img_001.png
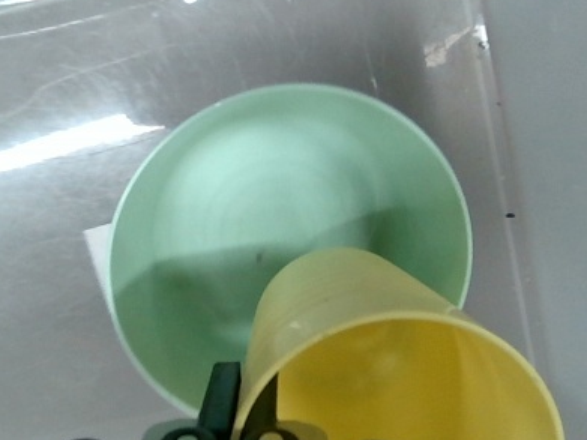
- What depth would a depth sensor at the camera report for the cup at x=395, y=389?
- The depth is 19.7 cm.
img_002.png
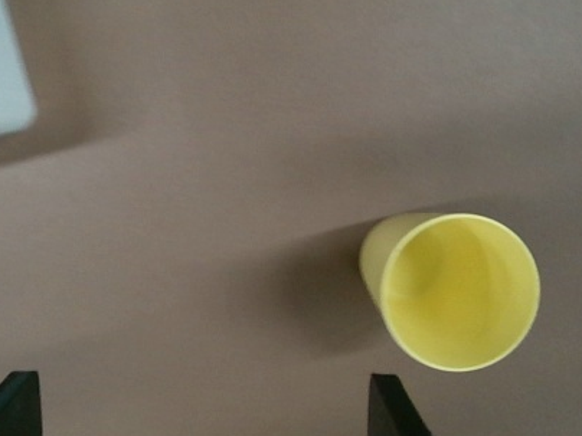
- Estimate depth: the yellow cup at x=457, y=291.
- Maybe 32.5 cm.
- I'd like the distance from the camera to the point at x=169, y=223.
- Estimated at 33.1 cm.
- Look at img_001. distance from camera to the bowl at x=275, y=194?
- Looks like 23.3 cm.
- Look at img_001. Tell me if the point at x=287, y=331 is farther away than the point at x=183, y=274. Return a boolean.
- False
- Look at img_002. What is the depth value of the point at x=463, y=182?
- The camera is 35.0 cm from the point at x=463, y=182.
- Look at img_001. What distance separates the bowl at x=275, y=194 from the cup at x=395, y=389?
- I'd say 8.6 cm.
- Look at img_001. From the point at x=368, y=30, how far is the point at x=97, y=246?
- Around 13.7 cm, point to point.
